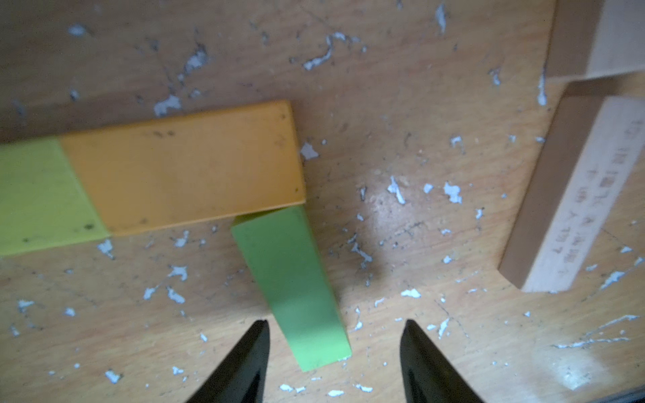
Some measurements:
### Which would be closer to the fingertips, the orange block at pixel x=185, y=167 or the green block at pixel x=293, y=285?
Considering the orange block at pixel x=185, y=167 and the green block at pixel x=293, y=285, the one nearest the gripper tips turns out to be the green block.

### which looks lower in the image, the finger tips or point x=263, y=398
In the image, point x=263, y=398 appears lower than the finger tips.

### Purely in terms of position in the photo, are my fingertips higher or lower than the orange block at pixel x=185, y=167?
In the photo, the fingertips appear lower than the orange block at pixel x=185, y=167.

